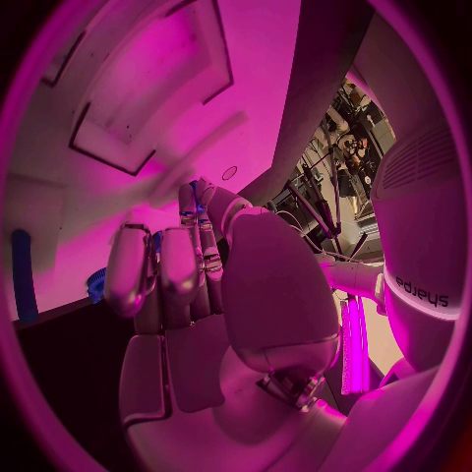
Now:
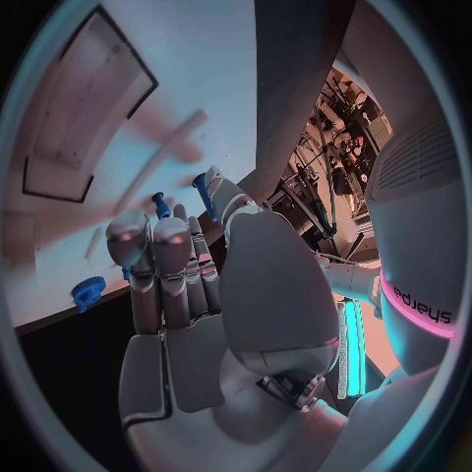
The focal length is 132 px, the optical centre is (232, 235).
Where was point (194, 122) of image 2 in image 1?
[236, 119]
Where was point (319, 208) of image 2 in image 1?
[324, 208]
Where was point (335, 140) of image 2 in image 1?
[339, 141]
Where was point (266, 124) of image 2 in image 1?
[286, 127]
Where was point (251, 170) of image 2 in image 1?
[267, 168]
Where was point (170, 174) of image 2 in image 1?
[208, 164]
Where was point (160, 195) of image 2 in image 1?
[196, 182]
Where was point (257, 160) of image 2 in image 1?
[273, 159]
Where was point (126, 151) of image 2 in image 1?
[177, 135]
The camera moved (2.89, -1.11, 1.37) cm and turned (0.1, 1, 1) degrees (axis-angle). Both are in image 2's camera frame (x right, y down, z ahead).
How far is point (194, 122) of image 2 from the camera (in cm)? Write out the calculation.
In image 1: (236, 119)
Lens distortion: too large to triangulate
Depth by eye ≈ 8.1 cm
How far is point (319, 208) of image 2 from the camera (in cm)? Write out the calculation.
In image 1: (324, 208)
Lens distortion: too large to triangulate
Depth by eye ≈ 61.1 cm
